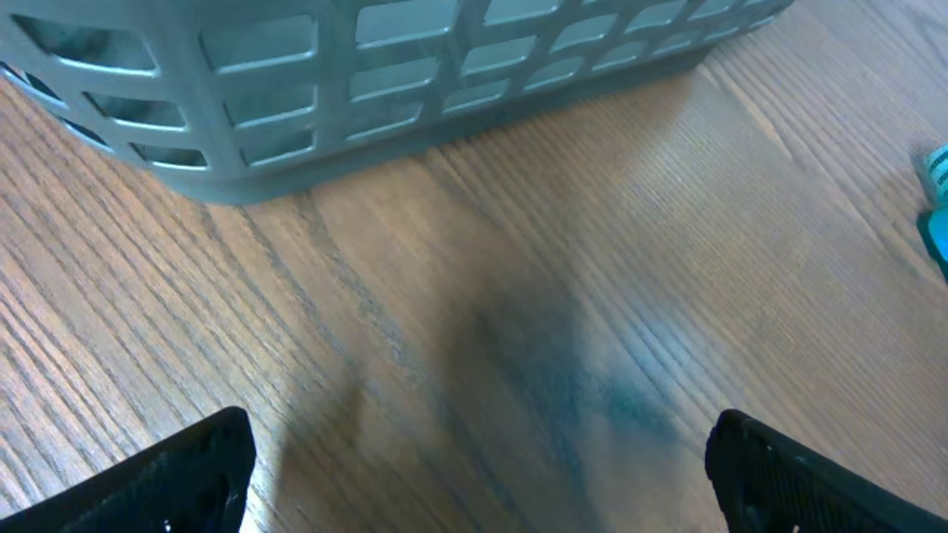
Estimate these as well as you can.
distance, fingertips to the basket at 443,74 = 0.110 m
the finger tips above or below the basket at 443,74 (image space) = below
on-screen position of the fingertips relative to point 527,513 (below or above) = above
